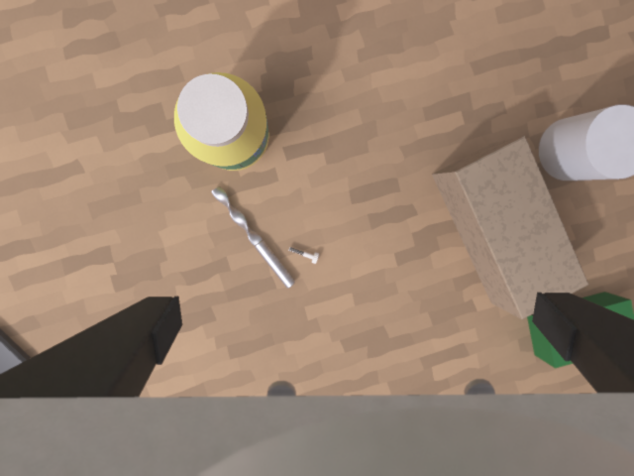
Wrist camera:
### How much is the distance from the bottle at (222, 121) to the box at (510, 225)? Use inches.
7.0 inches

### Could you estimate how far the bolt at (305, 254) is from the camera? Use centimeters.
30.5 centimeters

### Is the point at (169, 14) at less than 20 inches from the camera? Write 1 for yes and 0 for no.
1

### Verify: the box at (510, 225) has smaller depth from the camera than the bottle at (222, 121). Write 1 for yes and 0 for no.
0

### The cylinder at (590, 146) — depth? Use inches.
10.5 inches

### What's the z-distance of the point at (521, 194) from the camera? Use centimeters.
27.4 centimeters

